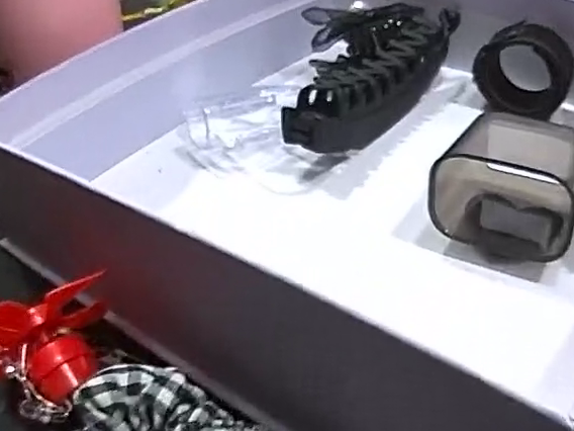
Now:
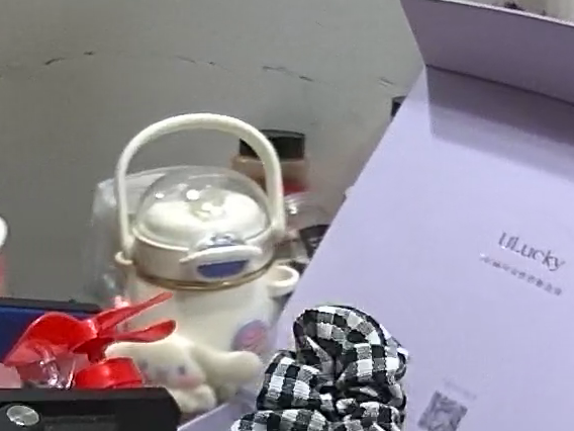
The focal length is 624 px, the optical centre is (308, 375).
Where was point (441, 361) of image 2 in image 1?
out of view
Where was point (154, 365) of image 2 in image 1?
out of view
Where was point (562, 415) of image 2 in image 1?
out of view
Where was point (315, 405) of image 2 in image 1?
moved
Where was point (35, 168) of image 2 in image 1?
out of view
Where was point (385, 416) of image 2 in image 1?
moved
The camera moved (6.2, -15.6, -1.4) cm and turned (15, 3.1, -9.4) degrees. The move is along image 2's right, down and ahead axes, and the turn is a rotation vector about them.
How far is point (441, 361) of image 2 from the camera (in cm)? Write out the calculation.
Match in image 1: out of view, so can't triangulate
Estimated depth ≈ 29.2 cm
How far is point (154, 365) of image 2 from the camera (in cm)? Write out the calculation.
Match in image 1: out of view, so can't triangulate
Estimated depth ≈ 32.4 cm
